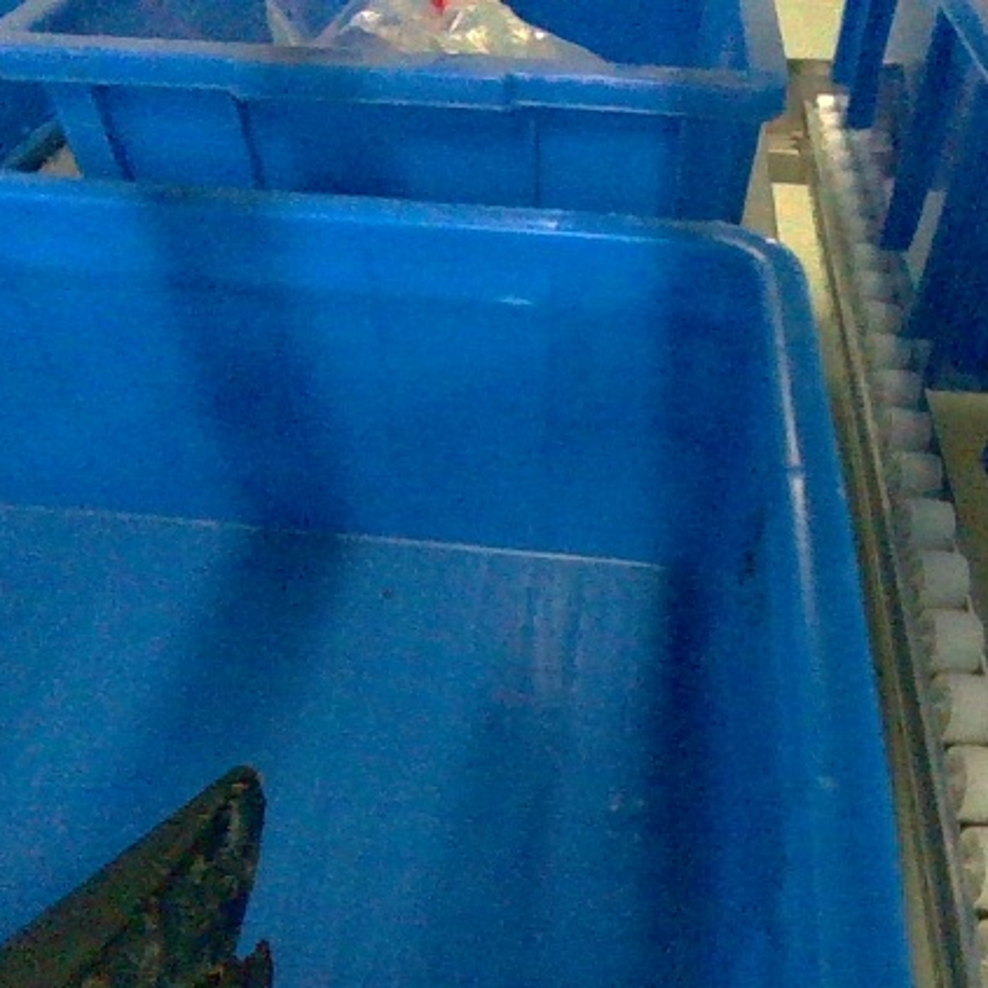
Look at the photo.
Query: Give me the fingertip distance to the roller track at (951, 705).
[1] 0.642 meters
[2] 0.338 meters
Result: [2] 0.338 meters
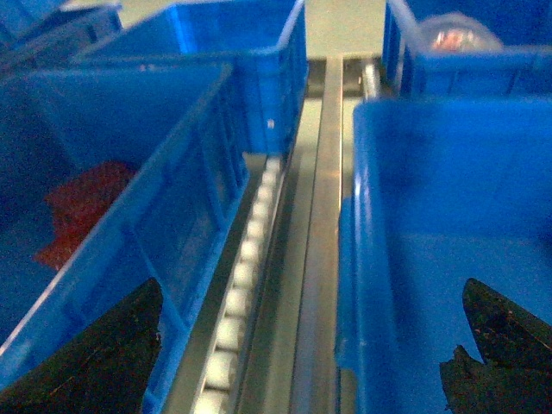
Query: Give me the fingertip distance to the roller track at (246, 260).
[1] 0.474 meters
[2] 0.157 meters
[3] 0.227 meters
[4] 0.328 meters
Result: [4] 0.328 meters
